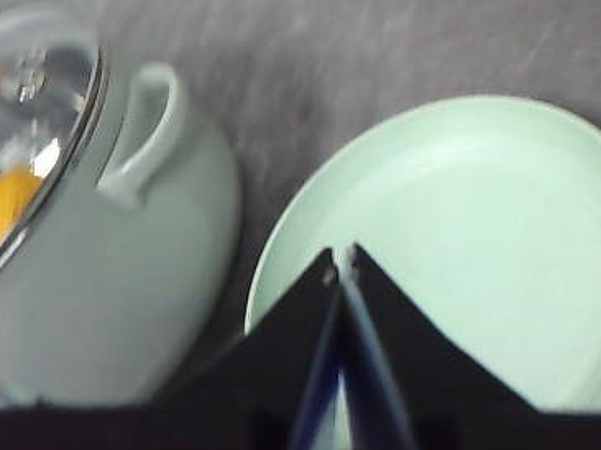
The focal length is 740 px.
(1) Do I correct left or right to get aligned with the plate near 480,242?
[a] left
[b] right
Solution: [b]
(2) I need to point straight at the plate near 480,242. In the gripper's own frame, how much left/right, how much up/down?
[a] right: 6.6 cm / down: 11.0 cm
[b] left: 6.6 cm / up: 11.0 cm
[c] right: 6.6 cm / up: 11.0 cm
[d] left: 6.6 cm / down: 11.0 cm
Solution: [a]
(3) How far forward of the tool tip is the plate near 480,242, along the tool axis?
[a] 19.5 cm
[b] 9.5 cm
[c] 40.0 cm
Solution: [a]
